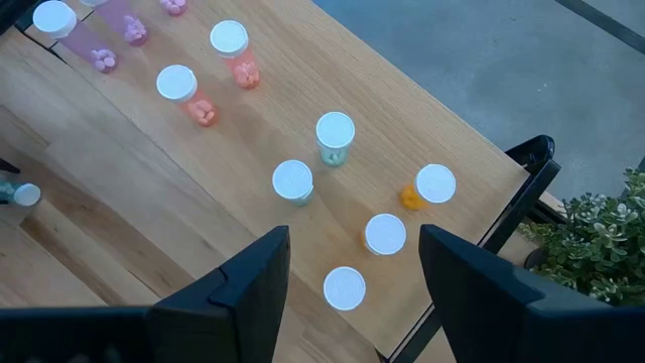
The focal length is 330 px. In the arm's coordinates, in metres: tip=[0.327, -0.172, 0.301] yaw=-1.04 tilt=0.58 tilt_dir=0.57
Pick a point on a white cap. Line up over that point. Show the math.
White cap: at (344, 286)
Spot straight below the gripper: (347, 249)
Error right in the picture: about -0.004 m
Error up in the picture: about -0.024 m
Picture right, in the arm's axes = (cos(yaw), sin(yaw)) = (cos(-1.04), sin(-1.04)) = (0.506, -0.862)
Picture up, in the arm's axes = (-sin(yaw), cos(yaw)) = (0.862, 0.506)
Move = error right * picture right + error up * picture up = -0.004 * (0.506, -0.862) + (-0.024) * (0.862, 0.506) = (-0.023, -0.009) m
Goal = tip + move = (0.327, -0.172) + (-0.023, -0.009) = (0.304, -0.181) m
Length of the move = sqrt((-0.023)^2 + (-0.009)^2) = 0.025 m
Lined up to begin with (within 0.02 m)? 0.025 >= 0.02, so no
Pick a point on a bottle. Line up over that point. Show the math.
Bottle: at (56, 21)
Spot straight below the gripper: (347, 249)
Error right in the picture: about -0.211 m
Error up in the picture: about 0.159 m
Picture right, in the arm's axes = (cos(yaw), sin(yaw)) = (cos(-1.04), sin(-1.04)) = (0.506, -0.862)
Picture up, in the arm's axes = (-sin(yaw), cos(yaw)) = (0.862, 0.506)
Move = error right * picture right + error up * picture up = -0.211 * (0.506, -0.862) + 0.159 * (0.862, 0.506) = (0.030, 0.262) m
Goal = tip + move = (0.327, -0.172) + (0.030, 0.262) = (0.357, 0.090) m
Length of the move = sqrt(0.030^2 + 0.262^2) = 0.264 m
Lined up to begin with (within 0.02 m)? 0.264 >= 0.02, so no
